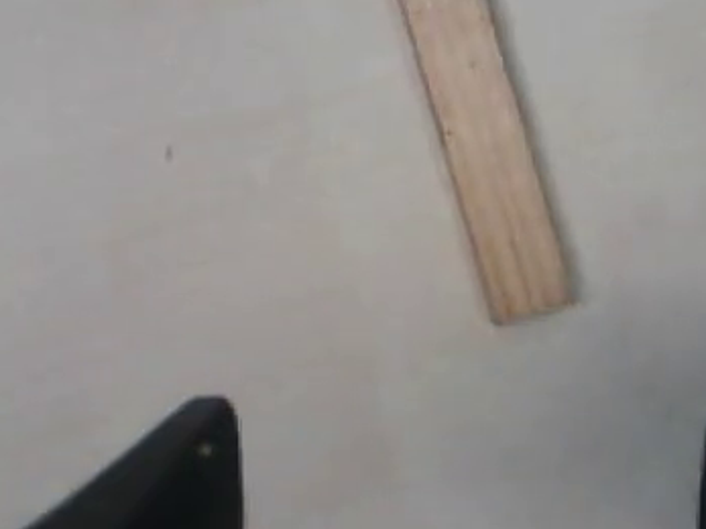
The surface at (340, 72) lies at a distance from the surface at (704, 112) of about 0.08 m.
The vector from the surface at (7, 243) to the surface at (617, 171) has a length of 0.13 m.
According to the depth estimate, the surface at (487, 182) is 0.21 m from the camera.
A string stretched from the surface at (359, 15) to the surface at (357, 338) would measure 0.07 m.
